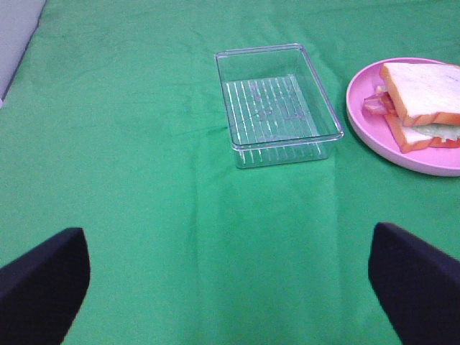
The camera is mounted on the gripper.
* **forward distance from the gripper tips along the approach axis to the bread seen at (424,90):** 349 mm
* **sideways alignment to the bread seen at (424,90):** right by 253 mm
